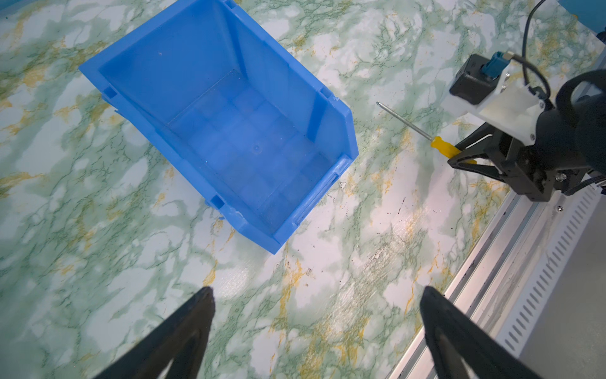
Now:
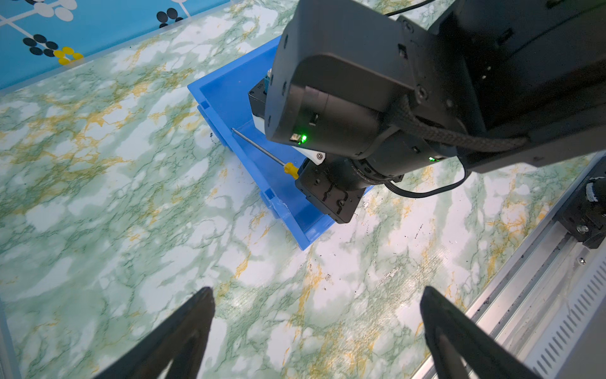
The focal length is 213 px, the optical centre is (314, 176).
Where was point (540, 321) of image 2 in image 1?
[522, 274]
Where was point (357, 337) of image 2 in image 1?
[346, 328]
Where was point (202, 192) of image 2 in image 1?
[145, 200]
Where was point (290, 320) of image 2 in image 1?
[273, 324]
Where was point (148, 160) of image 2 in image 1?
[66, 171]
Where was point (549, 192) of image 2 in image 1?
hidden
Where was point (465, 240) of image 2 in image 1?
[449, 207]
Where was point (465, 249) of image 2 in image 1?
[450, 216]
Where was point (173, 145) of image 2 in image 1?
[97, 146]
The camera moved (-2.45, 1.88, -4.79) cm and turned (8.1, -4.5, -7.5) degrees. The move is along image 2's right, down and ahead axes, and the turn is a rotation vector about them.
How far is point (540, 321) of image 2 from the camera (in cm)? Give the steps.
In image 1: (522, 274)
Lens distortion: small, but non-square pixels can throw off triangulation
Depth by eye ≈ 32.1 cm
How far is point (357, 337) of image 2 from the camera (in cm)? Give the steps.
In image 1: (346, 328)
Lens distortion: small, but non-square pixels can throw off triangulation
Depth by eye ≈ 29.4 cm
